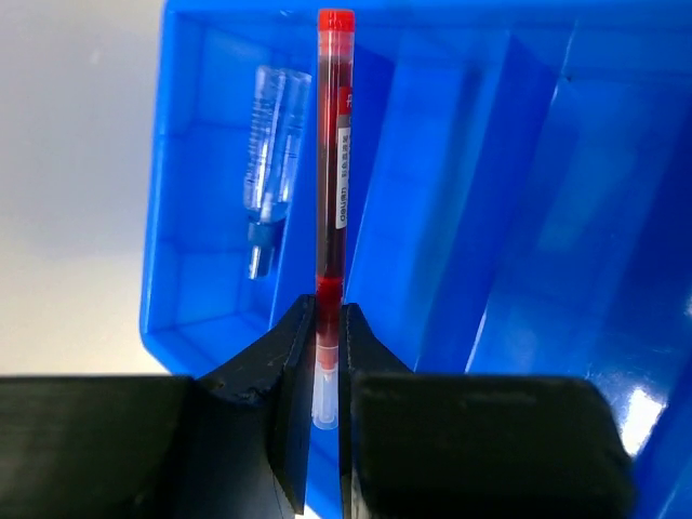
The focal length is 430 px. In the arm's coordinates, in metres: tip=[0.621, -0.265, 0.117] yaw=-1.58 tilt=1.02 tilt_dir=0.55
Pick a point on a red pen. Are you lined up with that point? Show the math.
Red pen: pixel (337, 22)
Spot straight below the gripper: (442, 289)
Error right in the image ≈ 0.030 m, ignoring height (the point only appears left of the landing spot because of the viewpoint)
Error up in the image ≈ 0.079 m
Image right, in the arm's axes = (cos(yaw), sin(yaw)) = (cos(-1.58), sin(-1.58)) = (-0.009, -1.000)
Image up, in the arm's axes = (-sin(yaw), cos(yaw)) = (1.000, -0.009)
Move = error right × image right + error up × image up = 0.030 × (-0.009, -1.000) + 0.079 × (1.000, -0.009) = (0.079, -0.031) m
New position = tip + move = (0.621, -0.265) + (0.079, -0.031) = (0.700, -0.296) m
Distance to move = √(0.079² + (-0.031)²) = 0.085 m
Lined up (within 0.02 m)? 0.085 ≥ 0.02, so no
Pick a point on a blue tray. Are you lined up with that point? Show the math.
Blue tray: pixel (520, 221)
Spot straight below the gripper: (442, 289)
Error right in the image ≈ 0.038 m
Error up in the image ≈ 0.033 m
Image right, in the arm's axes = (cos(yaw), sin(yaw)) = (cos(-1.58), sin(-1.58)) = (-0.009, -1.000)
Image up, in the arm's axes = (-sin(yaw), cos(yaw)) = (1.000, -0.009)
Move = error right × image right + error up × image up = 0.038 × (-0.009, -1.000) + 0.033 × (1.000, -0.009) = (0.033, -0.038) m
New position = tip + move = (0.621, -0.265) + (0.033, -0.038) = (0.654, -0.303) m
Distance to move = √(0.033² + (-0.038)²) = 0.050 m
Lined up (within 0.02 m)? 0.050 ≥ 0.02, so no
